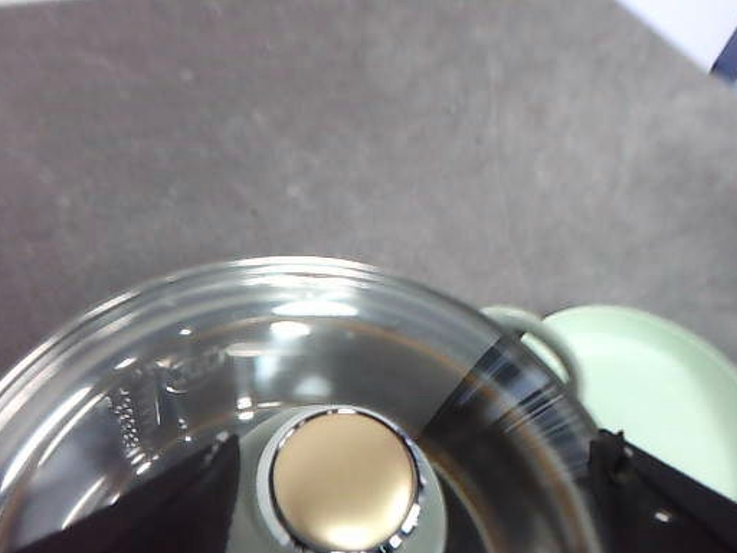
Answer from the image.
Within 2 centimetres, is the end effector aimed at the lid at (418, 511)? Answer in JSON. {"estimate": false}
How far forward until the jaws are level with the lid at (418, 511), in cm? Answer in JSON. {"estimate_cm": 3.7}
